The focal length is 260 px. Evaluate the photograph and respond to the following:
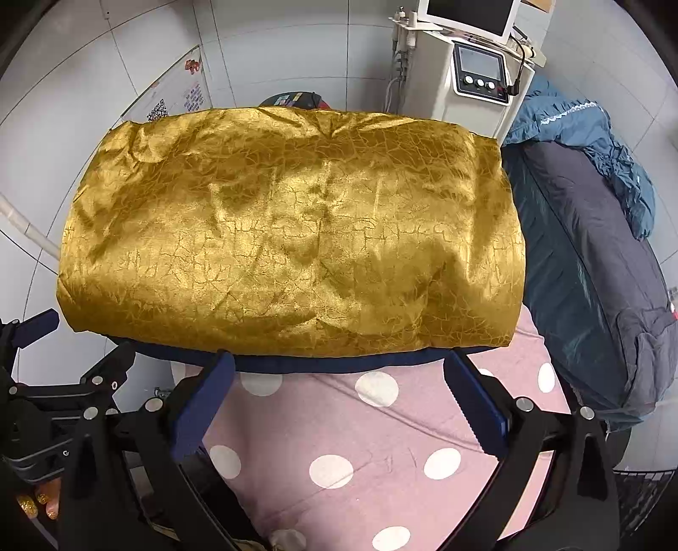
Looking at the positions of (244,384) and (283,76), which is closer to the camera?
(244,384)

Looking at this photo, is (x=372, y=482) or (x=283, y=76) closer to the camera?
(x=372, y=482)

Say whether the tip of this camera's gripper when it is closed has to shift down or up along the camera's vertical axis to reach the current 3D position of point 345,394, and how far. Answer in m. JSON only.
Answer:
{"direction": "down", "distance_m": 0.139}

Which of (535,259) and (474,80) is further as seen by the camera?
(535,259)

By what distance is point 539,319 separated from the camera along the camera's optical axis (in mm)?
812

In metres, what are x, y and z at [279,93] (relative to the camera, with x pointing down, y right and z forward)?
(-0.898, -0.274, 1.004)

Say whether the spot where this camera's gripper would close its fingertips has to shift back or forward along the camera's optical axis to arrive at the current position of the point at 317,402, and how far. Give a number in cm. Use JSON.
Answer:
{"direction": "forward", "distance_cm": 23.0}

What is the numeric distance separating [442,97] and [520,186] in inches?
23.42

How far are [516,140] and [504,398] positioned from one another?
3.653 ft

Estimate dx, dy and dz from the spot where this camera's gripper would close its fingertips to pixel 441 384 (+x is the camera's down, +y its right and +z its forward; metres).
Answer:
(0.134, 0.168, 0.240)

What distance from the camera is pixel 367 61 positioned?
86.2cm

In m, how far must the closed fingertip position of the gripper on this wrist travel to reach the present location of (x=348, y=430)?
0.286

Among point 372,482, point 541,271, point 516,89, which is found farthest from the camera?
point 541,271

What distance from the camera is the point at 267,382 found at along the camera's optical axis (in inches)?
14.43

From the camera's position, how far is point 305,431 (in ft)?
1.108

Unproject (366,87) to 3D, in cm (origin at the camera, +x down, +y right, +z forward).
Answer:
(-92.0, 14.5, 100.0)

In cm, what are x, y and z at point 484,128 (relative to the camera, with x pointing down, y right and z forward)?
(-51.1, 50.3, 66.7)

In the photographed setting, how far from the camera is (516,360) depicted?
374 millimetres

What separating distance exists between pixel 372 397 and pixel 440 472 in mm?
180

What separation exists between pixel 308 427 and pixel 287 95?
1.282 m

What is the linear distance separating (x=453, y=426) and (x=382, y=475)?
135 millimetres

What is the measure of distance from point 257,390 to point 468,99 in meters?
0.904

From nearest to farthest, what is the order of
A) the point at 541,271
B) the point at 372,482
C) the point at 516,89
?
the point at 372,482
the point at 516,89
the point at 541,271

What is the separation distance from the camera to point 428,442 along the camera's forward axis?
326 mm

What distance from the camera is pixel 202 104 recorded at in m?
0.870

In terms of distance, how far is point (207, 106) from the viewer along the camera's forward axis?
0.914m

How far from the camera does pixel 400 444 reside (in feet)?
1.067
